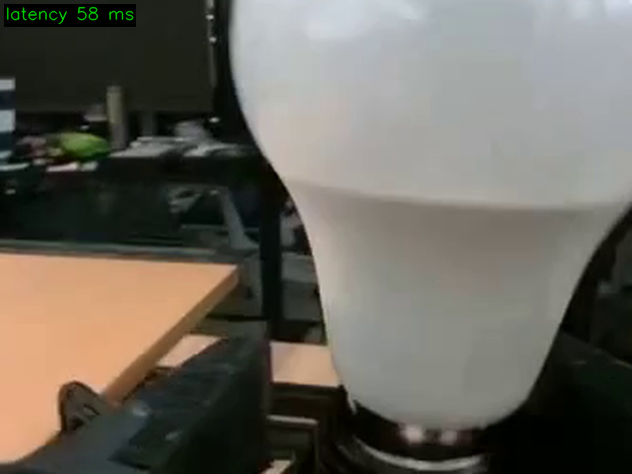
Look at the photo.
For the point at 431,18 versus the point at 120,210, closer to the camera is the point at 431,18.
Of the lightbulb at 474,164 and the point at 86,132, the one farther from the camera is the point at 86,132.
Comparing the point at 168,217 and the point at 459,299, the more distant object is the point at 168,217.
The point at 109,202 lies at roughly 129.9 inches from the camera.
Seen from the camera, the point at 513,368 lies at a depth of 3.0 inches.
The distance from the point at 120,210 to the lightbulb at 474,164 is 133.9 inches.
